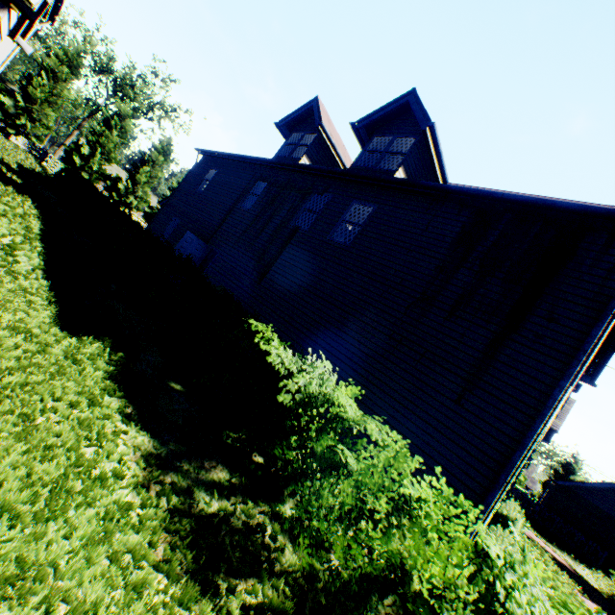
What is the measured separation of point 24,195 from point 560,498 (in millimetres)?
37013

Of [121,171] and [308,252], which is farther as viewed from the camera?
[121,171]

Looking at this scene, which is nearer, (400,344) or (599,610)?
(599,610)

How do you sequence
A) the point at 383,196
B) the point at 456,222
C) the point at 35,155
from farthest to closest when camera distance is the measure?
the point at 35,155 > the point at 383,196 > the point at 456,222

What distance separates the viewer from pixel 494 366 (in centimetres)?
612

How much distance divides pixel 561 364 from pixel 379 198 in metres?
6.52

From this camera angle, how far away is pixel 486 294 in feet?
22.3

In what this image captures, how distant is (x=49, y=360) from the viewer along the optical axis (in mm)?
2918

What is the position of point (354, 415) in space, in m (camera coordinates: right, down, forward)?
(0.50, 1.16, 3.31)

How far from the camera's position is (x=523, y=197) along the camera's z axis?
6.84 metres

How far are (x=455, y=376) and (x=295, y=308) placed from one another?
488 centimetres

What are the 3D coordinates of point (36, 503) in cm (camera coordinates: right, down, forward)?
(-166, 120, 188)

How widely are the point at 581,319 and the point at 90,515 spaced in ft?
24.9

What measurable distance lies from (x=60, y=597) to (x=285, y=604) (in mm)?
1494

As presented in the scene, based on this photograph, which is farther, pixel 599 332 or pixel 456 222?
pixel 456 222

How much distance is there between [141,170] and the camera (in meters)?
39.0

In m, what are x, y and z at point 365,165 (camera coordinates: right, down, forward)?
(2.25, -5.48, 11.89)

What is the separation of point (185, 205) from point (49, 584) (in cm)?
1793

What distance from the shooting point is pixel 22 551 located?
1646mm

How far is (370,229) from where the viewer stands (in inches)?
368

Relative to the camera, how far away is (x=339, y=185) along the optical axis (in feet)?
36.0

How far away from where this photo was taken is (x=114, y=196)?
1561 inches

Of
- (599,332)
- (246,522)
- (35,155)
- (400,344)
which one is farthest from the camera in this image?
(35,155)
